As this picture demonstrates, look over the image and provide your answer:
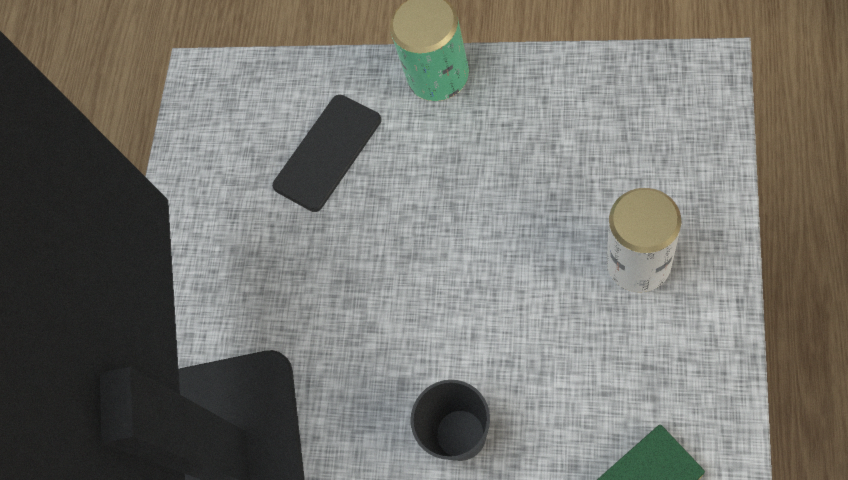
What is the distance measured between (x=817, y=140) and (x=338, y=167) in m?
1.114

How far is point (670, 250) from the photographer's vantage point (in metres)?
0.889

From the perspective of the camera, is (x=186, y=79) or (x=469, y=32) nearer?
(x=186, y=79)

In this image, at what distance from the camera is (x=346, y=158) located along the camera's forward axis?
3.554 feet

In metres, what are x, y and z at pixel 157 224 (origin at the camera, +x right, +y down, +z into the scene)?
(-0.262, -0.015, 0.930)

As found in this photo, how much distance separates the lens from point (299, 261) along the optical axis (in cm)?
105.3

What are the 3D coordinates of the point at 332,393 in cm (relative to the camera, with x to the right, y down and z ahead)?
(-9.6, 16.1, 99.1)

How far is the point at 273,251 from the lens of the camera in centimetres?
106.3

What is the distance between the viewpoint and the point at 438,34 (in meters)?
1.005

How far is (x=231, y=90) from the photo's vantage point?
115.4 cm

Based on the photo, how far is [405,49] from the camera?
3.310ft

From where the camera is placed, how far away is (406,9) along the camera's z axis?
102.3 centimetres

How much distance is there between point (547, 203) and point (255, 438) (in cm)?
39.8

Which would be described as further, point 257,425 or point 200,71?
point 200,71

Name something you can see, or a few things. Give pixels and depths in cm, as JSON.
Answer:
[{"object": "phone", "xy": [326, 153], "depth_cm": 109.0}]

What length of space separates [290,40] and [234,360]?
1213 mm

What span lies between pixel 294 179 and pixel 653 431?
0.482 metres

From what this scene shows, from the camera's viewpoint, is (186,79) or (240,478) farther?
(186,79)
